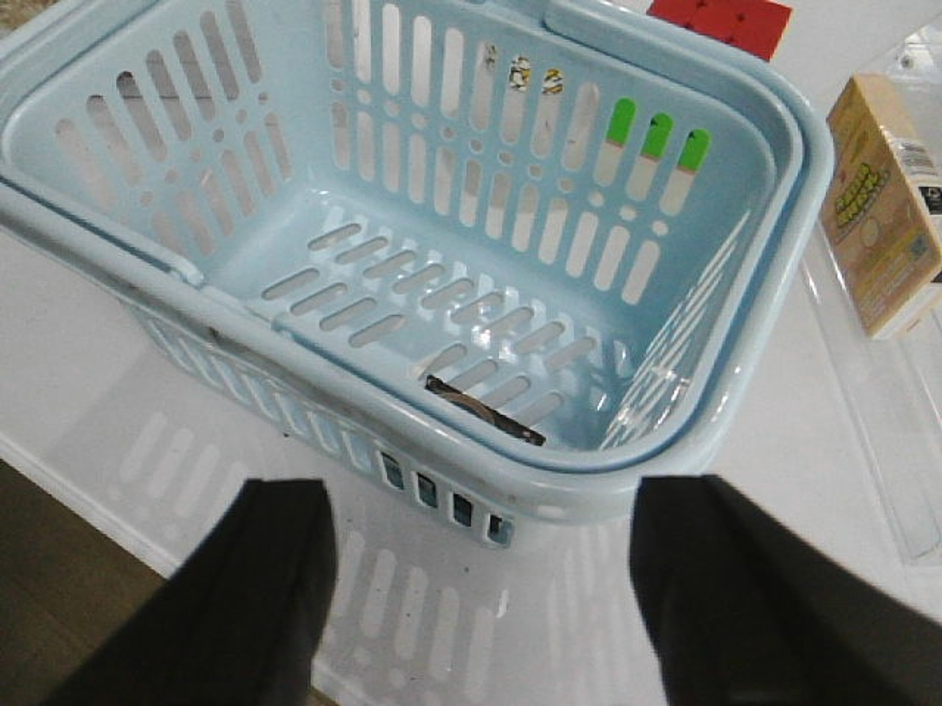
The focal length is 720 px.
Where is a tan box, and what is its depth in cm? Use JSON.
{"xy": [880, 216], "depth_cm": 44.7}
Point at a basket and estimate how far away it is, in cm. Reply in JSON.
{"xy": [482, 243], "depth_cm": 46.8}
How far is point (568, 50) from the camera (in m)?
0.34
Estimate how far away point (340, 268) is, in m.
0.47
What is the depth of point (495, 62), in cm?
36.8
